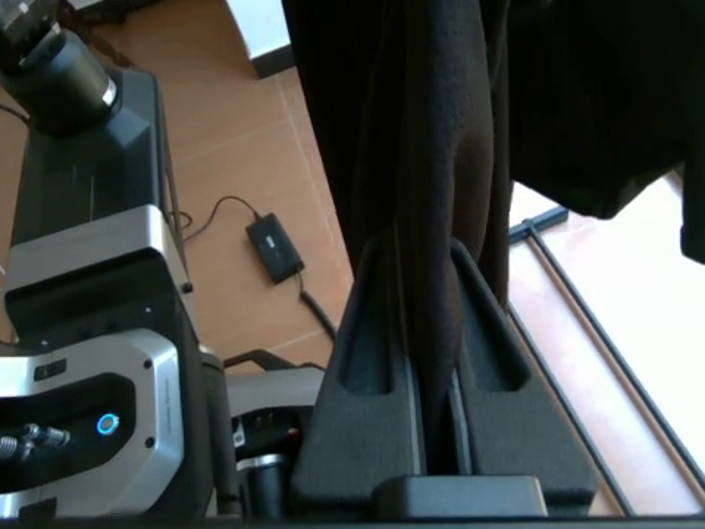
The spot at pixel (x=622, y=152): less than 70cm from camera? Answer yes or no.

Yes

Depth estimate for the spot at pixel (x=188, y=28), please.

~212.1cm

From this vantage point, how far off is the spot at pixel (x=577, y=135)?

~50.2cm

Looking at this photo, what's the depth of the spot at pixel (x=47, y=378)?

~38.6cm

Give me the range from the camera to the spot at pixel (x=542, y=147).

~54.1cm

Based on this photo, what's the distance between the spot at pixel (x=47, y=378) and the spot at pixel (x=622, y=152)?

~58.0cm

